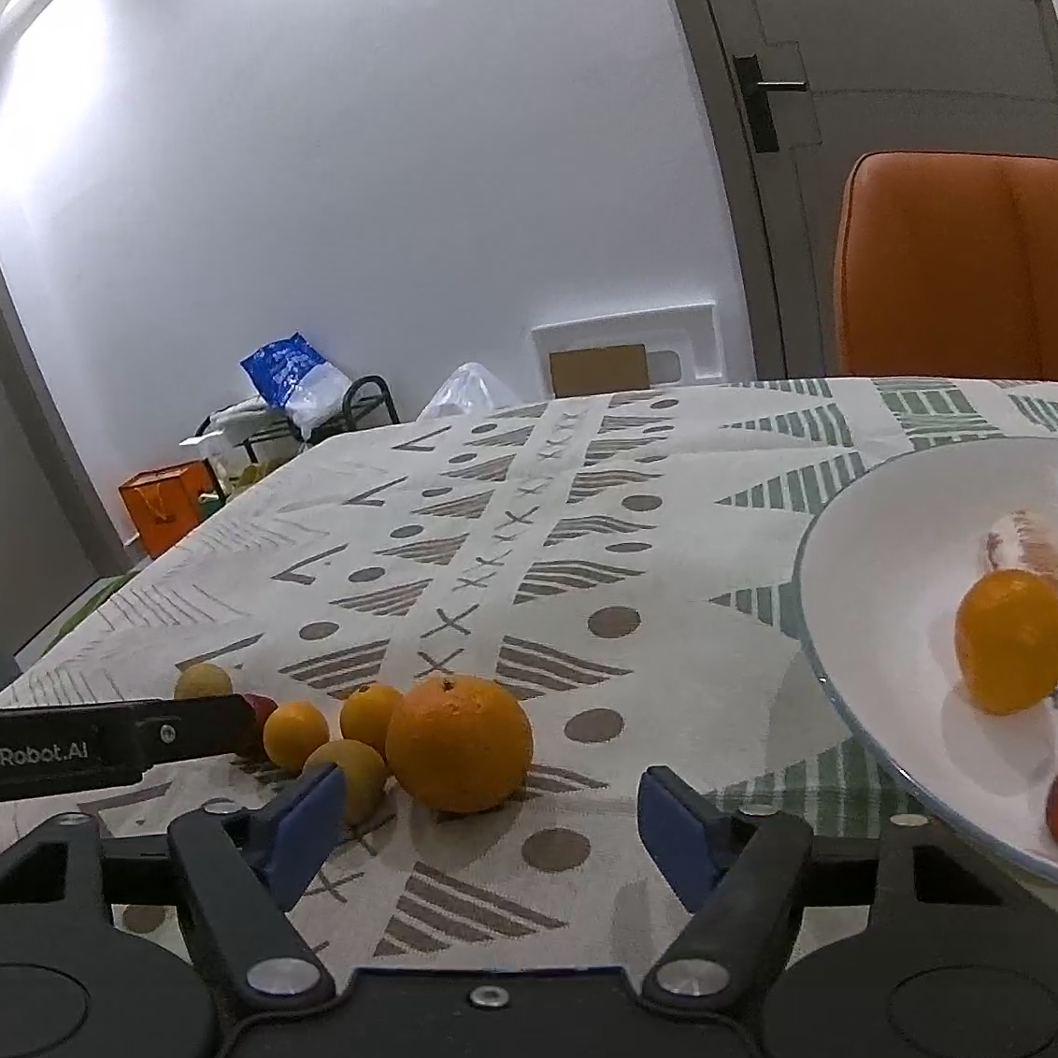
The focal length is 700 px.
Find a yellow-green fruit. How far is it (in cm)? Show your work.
Location: (364, 769)
Edge pixels: (327, 743), (377, 807)
Apparent span = sqrt((377 - 327)**2 + (807 - 743)**2) = 81 px
True span ~ 2.5 cm
Depth = focal length * true span / apparent span = 700 * 2.5 / 81 = 21.6 cm
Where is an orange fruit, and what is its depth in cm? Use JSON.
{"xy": [1012, 635], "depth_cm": 14.4}
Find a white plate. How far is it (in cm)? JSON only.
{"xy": [888, 563], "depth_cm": 20.3}
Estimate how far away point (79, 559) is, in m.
2.46
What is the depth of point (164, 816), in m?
0.23
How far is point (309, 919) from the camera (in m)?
0.18
